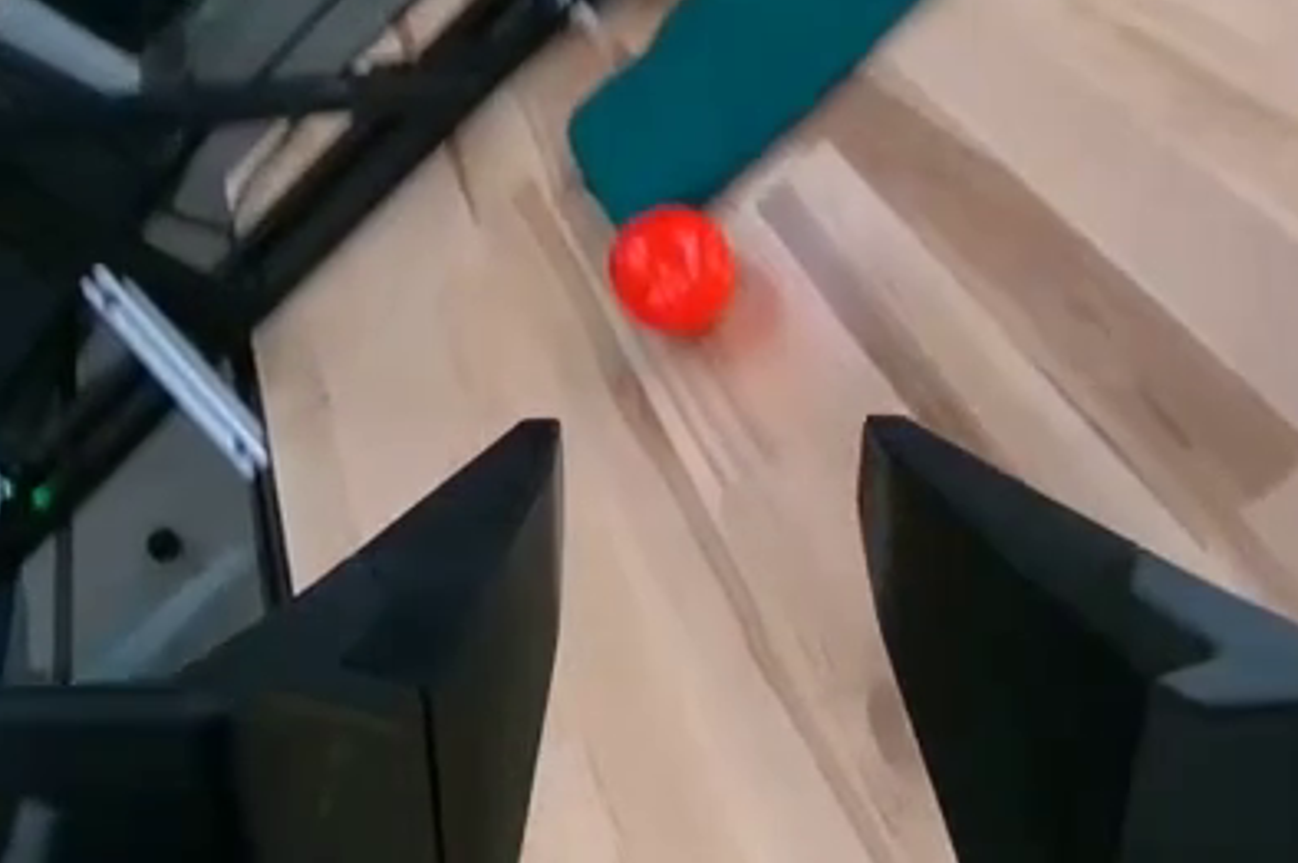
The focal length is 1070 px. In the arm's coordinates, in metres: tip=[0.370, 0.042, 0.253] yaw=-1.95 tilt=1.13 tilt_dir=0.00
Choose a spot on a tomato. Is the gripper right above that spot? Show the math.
Tomato: at (673, 258)
Going straight down, the gripper lands at: (1280, 820)
Offset right in the image: about -0.147 m
Offset up in the image: about 0.219 m
Image right, in the arm's axes = (cos(yaw), sin(yaw)) = (cos(-1.95), sin(-1.95)) = (-0.370, -0.929)
Image up, in the arm's axes = (-sin(yaw), cos(yaw)) = (0.929, -0.370)
Move = offset right * image right + offset up * image up = -0.147 * (-0.370, -0.929) + 0.219 * (0.929, -0.370) = (0.258, 0.056) m
Target = tip + move = (0.370, 0.042) + (0.258, 0.056) = (0.628, 0.098) m
Length of the move = sqrt(0.258^2 + 0.056^2) = 0.264 m
Lined up (within 0.02 m)? 0.264 >= 0.02, so no
